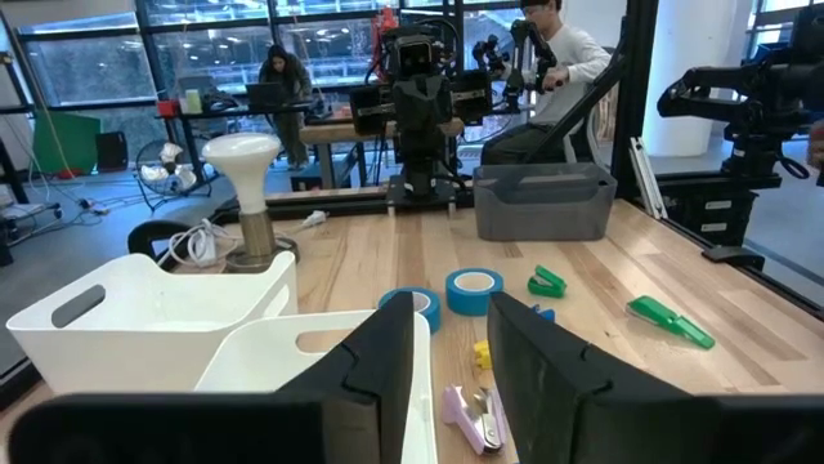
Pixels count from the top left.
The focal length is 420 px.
Tell me if the white plastic tub seen at (135, 346) is on the left or right side of the fingertips as seen in the image.
A) left
B) right
=> A)
gripper left or right of the roll seen at (473, 282)?
A) right
B) left
=> B)
In camera depth, does carrying the white plastic tub seen at (135, 346) to the roll seen at (473, 282) take it farther from the lens or closer to the lens?
A) farther
B) closer
=> A)
Down or up in the image: which way moves the gripper away from the white plastic tub seen at (135, 346)?
A) down
B) up
=> B)
